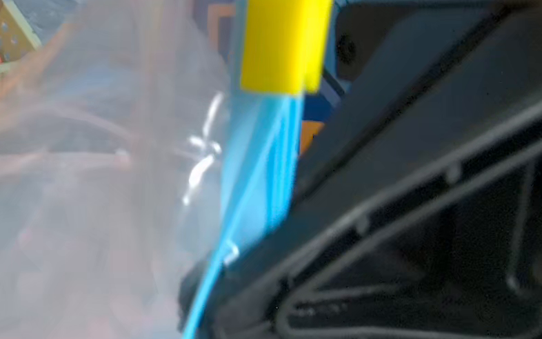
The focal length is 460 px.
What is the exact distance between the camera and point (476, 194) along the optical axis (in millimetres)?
107

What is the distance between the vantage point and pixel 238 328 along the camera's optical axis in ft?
0.27

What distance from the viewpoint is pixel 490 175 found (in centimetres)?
9.0

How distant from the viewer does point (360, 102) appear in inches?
4.18

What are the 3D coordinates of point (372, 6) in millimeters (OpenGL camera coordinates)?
(22, 37, -136)

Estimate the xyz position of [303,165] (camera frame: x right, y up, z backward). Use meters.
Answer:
(0.005, 0.000, -0.097)

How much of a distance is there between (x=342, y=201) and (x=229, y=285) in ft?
0.08

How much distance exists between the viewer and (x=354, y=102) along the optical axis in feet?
0.35

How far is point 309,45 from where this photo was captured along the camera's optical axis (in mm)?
72

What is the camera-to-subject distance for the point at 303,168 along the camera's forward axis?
0.316 ft

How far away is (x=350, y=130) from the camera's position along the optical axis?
0.329 ft

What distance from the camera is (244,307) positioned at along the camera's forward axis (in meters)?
0.08

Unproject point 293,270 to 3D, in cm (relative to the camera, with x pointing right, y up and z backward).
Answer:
(0.3, -1.7, -8.6)
